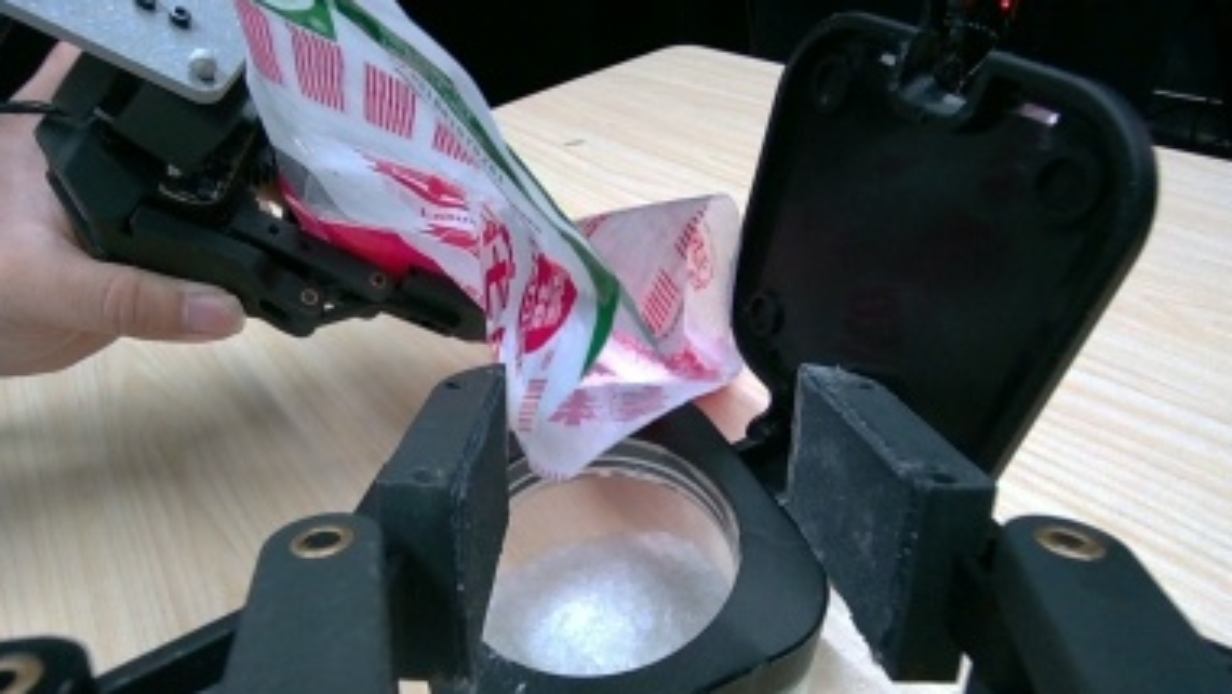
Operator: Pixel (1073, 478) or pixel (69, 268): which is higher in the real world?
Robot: pixel (69, 268)
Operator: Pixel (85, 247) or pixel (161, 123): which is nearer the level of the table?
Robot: pixel (85, 247)
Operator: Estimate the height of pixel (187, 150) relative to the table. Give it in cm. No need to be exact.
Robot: about 13 centimeters
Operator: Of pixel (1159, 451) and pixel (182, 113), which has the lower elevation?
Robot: pixel (1159, 451)
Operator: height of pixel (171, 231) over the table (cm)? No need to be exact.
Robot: about 11 centimeters
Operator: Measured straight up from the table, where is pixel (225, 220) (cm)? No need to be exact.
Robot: about 11 centimeters
